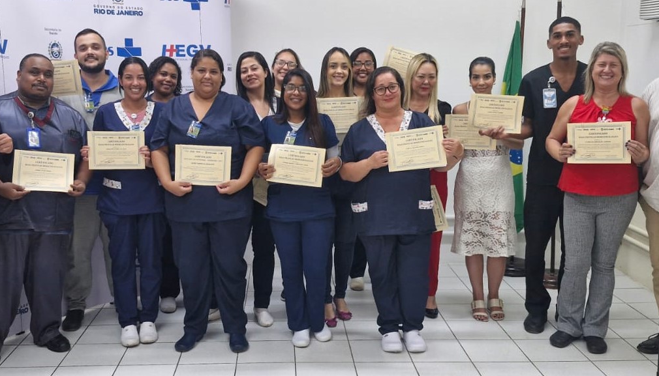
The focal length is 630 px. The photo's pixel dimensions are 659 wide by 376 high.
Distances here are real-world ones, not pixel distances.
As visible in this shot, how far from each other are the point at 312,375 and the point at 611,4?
396cm

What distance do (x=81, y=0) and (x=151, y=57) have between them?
24.3 inches

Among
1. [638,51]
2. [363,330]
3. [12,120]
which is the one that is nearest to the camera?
[12,120]

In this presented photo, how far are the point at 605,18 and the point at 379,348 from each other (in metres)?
3.46

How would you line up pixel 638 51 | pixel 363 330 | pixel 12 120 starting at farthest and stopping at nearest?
pixel 638 51 → pixel 363 330 → pixel 12 120

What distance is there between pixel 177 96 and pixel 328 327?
164cm

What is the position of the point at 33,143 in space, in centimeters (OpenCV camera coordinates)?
(-153, -23, 320)

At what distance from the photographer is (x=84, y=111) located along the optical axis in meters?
3.78

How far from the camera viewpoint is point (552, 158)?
3578mm

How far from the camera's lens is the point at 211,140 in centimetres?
326

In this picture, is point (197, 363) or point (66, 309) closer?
point (197, 363)

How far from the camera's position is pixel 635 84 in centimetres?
503

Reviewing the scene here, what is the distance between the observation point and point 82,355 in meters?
3.44

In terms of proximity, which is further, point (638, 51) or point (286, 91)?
point (638, 51)

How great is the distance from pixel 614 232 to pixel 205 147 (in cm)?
216

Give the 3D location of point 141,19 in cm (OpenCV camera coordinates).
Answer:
(-132, -118, 435)

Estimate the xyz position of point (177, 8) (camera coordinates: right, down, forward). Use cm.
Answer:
(-109, -130, 446)

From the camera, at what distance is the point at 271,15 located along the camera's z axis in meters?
5.13

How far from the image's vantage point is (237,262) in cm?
340

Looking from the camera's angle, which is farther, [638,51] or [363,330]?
[638,51]

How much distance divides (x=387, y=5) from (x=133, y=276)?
3019mm

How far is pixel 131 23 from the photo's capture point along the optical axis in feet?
14.1

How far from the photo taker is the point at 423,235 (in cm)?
336
